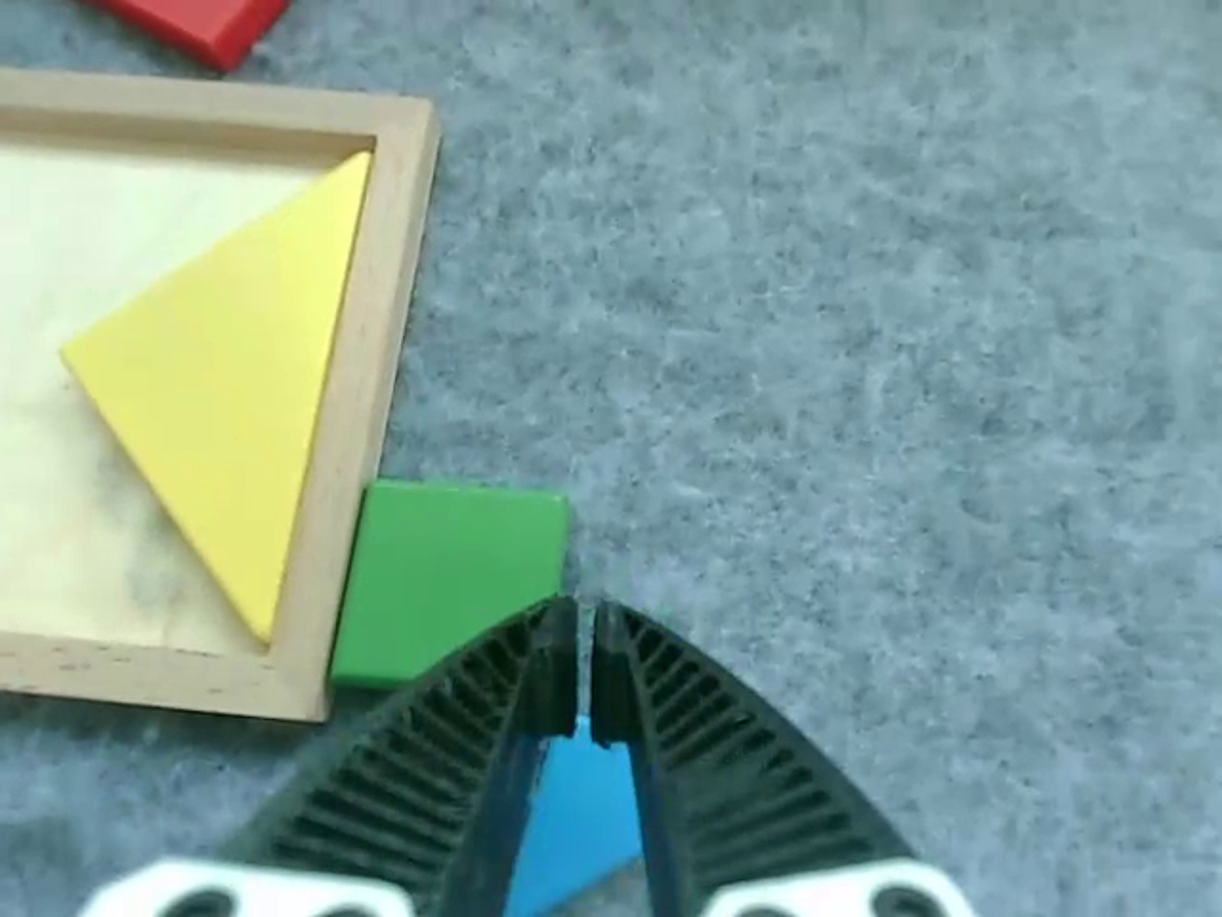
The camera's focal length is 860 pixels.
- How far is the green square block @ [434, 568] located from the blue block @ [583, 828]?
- 48 mm.
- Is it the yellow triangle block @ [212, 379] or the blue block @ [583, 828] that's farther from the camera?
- The yellow triangle block.
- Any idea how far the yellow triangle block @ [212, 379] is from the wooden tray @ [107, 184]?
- 57 mm.
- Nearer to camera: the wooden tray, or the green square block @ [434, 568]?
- The green square block.
